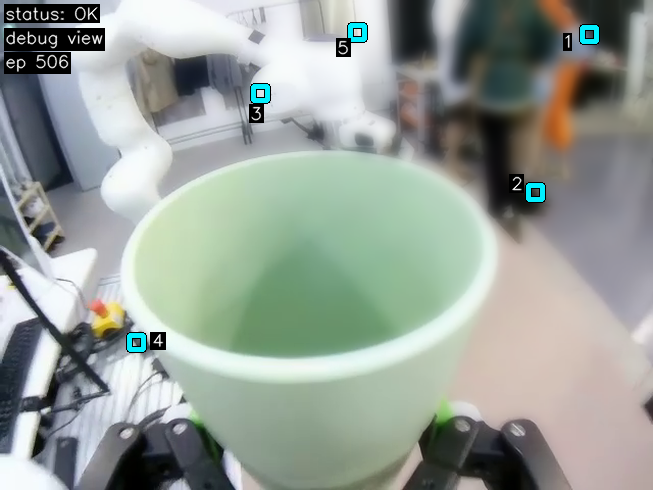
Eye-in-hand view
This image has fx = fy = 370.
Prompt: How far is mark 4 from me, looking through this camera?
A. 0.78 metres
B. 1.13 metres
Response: A

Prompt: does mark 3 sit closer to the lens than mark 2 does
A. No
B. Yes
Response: B

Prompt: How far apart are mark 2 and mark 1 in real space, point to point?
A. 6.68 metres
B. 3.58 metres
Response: B

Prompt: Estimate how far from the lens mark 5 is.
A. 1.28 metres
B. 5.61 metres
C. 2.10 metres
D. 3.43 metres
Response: D

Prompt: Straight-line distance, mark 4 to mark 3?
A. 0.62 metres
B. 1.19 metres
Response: A

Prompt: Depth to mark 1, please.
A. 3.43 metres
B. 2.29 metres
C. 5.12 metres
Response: A

